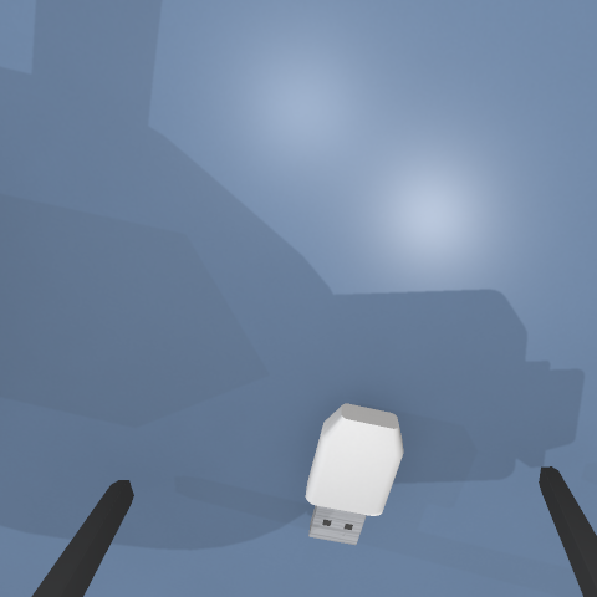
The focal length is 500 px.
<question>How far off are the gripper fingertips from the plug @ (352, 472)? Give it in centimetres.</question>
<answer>roughly 0.8 centimeters</answer>
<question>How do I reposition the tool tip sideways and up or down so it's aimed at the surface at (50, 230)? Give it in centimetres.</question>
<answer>left: 5.4 centimeters, then up: 5.9 centimeters</answer>
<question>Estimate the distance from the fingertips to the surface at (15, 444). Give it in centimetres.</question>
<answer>roughly 7.6 centimeters</answer>
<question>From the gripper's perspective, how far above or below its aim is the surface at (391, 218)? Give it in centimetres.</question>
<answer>up: 6.1 centimeters</answer>
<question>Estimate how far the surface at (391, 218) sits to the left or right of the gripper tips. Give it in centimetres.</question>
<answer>right: 1.2 centimeters</answer>
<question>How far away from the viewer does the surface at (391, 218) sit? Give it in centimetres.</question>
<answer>roughly 9.8 centimeters</answer>
